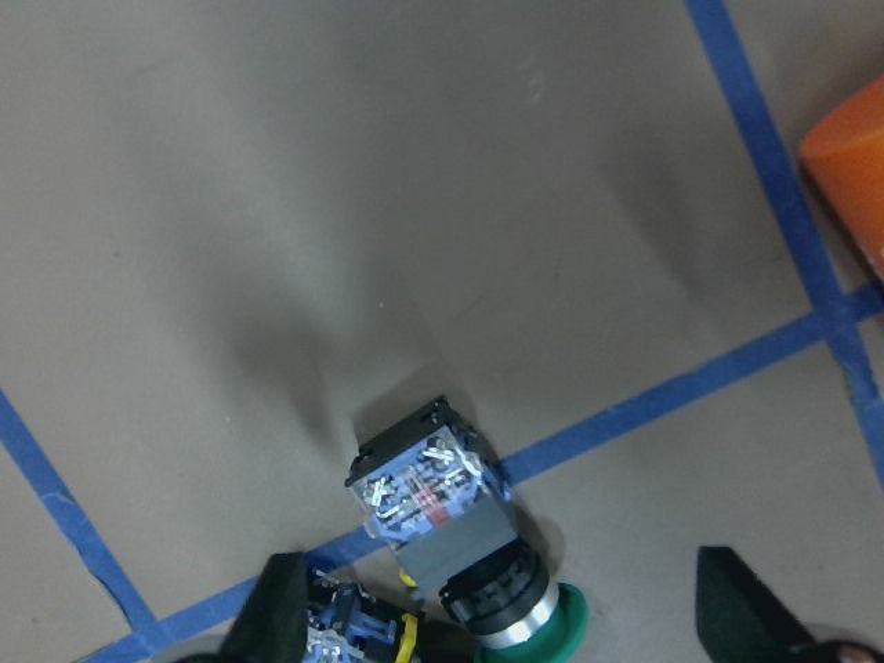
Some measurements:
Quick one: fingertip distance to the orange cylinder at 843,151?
134 mm
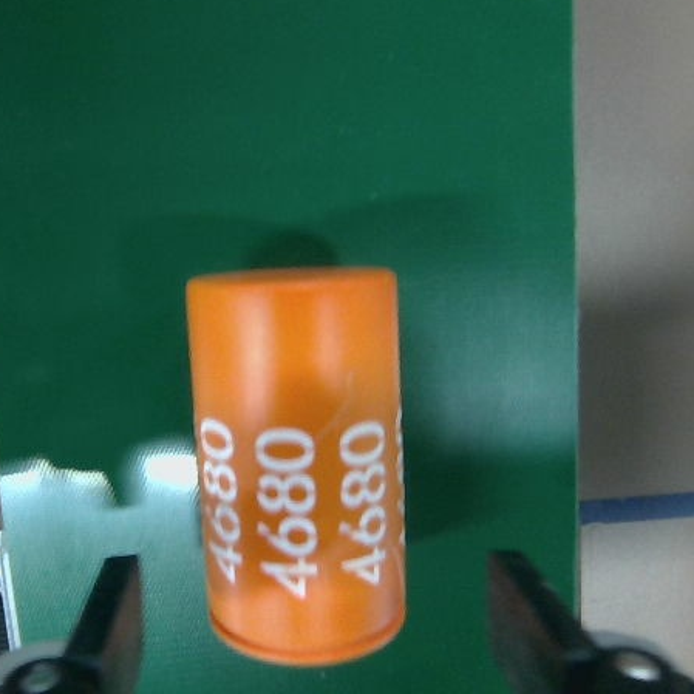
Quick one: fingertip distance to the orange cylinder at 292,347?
58 mm
